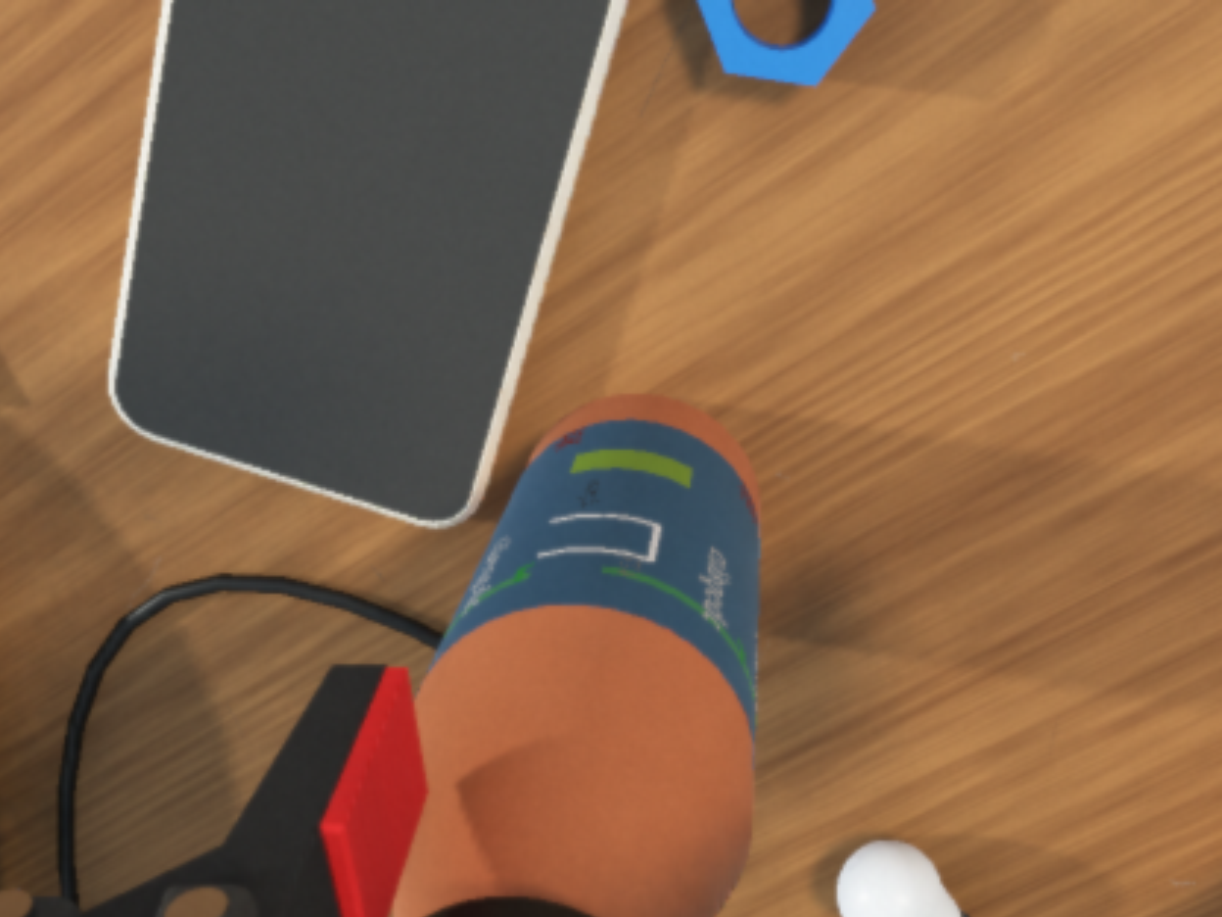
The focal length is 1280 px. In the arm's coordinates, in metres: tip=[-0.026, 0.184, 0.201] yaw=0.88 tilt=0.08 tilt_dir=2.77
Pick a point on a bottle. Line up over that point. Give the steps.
Bottle: at (583, 748)
Where the gripper would land: (822, 380)
Error right in the image ≈ -0.031 m
Error up in the image ≈ -0.008 m
Image right, in the arm's axes = (cos(yaw), sin(yaw)) = (cos(0.88), sin(0.88)) = (0.637, 0.771)
Image up, in the arm's axes = (-sin(yaw), cos(yaw)) = (-0.771, 0.637)
Move = error right · image right + error up · image up = -0.031 · (0.637, 0.771) + (-0.008) · (-0.771, 0.637) = (-0.014, -0.029) m
Goal = tip + move = (-0.026, 0.184) + (-0.014, -0.029) = (-0.040, 0.155) m
Distance to move = √((-0.014)² + (-0.029)²) = 0.032 m
Lined up to begin with (within 0.02 m)? 0.032 ≥ 0.02, so no
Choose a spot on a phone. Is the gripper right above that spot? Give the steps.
Phone: at (351, 233)
Where the gripper would land: (822, 380)
Error right in the image ≈ -0.083 m
Error up in the image ≈ 0.030 m
Image right, in the arm's axes = (cos(yaw), sin(yaw)) = (cos(0.88), sin(0.88)) = (0.637, 0.771)
Image up, in the arm's axes = (-sin(yaw), cos(yaw)) = (-0.771, 0.637)
Move = error right · image right + error up · image up = -0.083 · (0.637, 0.771) + 0.030 · (-0.771, 0.637) = (-0.076, -0.045) m
Goal = tip + move = (-0.026, 0.184) + (-0.076, -0.045) = (-0.102, 0.139) m
Distance to move = √((-0.076)² + (-0.045)²) = 0.088 m
Lined up (within 0.02 m)? 0.088 ≥ 0.02, so no
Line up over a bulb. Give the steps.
Bulb: at (915, 912)
Where the gripper would land: (822, 380)
Error right in the image ≈ 0.020 m
Error up in the image ≈ -0.111 m
Image right, in the arm's axes = (cos(yaw), sin(yaw)) = (cos(0.88), sin(0.88)) = (0.637, 0.771)
Image up, in the arm's axes = (-sin(yaw), cos(yaw)) = (-0.771, 0.637)
Move = error right · image right + error up · image up = 0.020 · (0.637, 0.771) + (-0.111) · (-0.771, 0.637) = (0.098, -0.055) m
Goal = tip + move = (-0.026, 0.184) + (0.098, -0.055) = (0.072, 0.129) m
Distance to move = √(0.098² + (-0.055)²) = 0.112 m
Lined up to begin with (within 0.02 m)? 0.112 ≥ 0.02, so no
